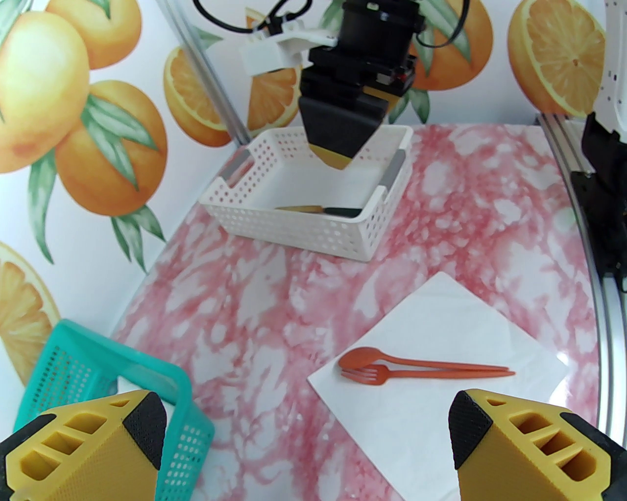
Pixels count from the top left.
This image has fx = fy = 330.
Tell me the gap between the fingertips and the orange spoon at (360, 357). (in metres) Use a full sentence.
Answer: From the end effector fingertips to the orange spoon at (360, 357) it is 0.237 m.
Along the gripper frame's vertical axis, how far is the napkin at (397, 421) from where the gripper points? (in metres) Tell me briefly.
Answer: Go 0.185 m down.
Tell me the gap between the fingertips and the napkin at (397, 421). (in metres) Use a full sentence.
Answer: From the end effector fingertips to the napkin at (397, 421) it is 0.234 m.
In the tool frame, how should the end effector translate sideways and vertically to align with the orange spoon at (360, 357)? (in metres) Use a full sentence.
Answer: It's 0.067 m right and 0.153 m down in the gripper's frame.
